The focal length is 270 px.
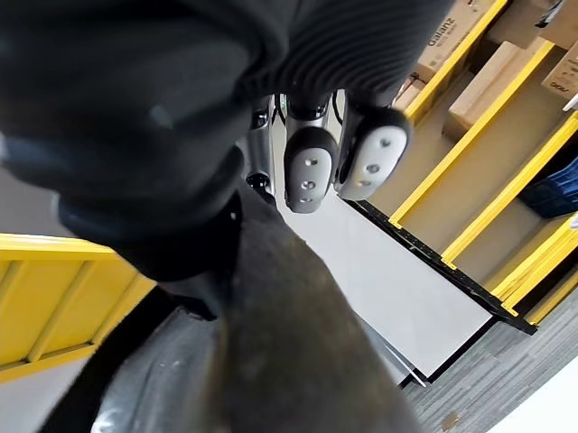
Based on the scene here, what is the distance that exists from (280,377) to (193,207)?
4.2 cm

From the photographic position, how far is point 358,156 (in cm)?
10.7

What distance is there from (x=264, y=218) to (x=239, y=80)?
0.123 ft

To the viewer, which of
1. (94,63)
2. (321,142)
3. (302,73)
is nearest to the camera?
(94,63)

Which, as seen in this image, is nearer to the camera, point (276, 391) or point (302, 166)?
point (276, 391)

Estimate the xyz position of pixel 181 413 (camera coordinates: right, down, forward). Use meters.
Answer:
(-0.023, 0.044, 0.063)

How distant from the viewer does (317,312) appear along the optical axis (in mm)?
61

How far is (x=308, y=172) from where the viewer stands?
0.370 ft

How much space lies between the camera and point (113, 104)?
4.6cm

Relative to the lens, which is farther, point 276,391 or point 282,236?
point 282,236

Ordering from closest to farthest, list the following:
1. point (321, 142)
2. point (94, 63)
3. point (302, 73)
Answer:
point (94, 63) → point (302, 73) → point (321, 142)

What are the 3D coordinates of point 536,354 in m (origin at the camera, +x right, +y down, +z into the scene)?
(1.075, 0.535, 1.106)

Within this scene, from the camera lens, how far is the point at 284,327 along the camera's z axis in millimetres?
57

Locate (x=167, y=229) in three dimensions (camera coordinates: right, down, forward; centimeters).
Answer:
(-2.7, 0.1, 6.6)

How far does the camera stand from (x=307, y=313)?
6.0cm

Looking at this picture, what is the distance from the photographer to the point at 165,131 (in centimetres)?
5.2

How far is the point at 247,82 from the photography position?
61 millimetres

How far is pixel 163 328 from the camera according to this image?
0.078 m

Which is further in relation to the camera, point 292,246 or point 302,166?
point 302,166

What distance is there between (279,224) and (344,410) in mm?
49

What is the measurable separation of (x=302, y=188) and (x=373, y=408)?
0.281 ft

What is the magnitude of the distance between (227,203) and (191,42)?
3.8cm
